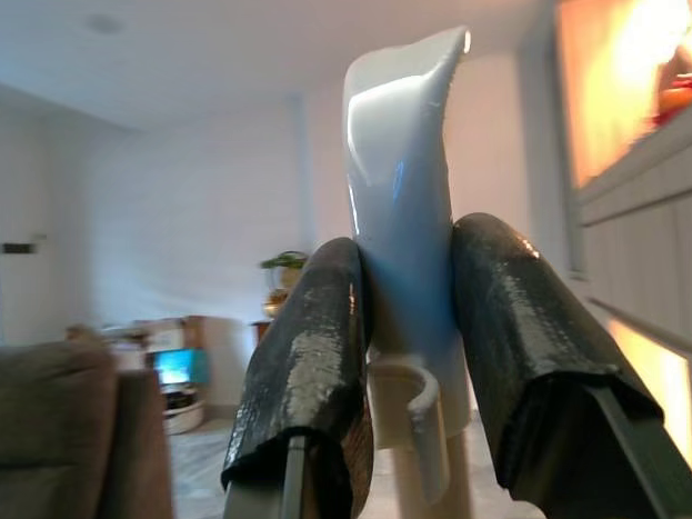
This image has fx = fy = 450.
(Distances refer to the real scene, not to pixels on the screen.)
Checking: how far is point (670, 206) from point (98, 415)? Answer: The distance is about 1.248 m.
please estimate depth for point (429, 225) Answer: It's about 0.087 m away.
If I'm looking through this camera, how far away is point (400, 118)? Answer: It's roughly 0.090 m from the lens.
